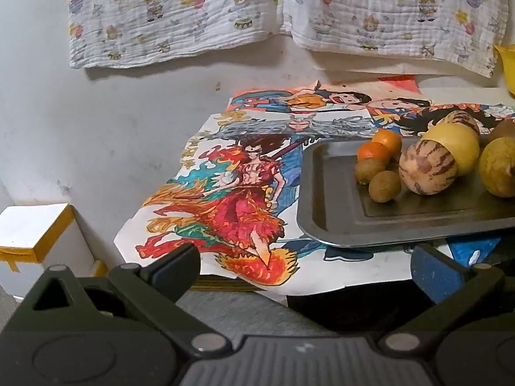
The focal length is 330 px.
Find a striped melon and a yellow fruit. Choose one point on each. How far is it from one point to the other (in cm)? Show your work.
Striped melon: at (427, 168), depth ≈ 26.3 cm
Yellow fruit: at (459, 143), depth ≈ 28.7 cm
Difference in the image plane ≈ 4.9 cm
Depth difference = 28.7 - 26.3 = 2.4 cm
Distance = √(difference in the image plane² + depth difference²) = √(4.9² + 2.4²) = 5.5 cm
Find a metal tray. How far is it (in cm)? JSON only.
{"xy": [329, 205], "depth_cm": 28.2}
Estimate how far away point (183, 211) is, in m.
0.277
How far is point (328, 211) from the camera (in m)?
0.273
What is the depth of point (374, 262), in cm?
20.7
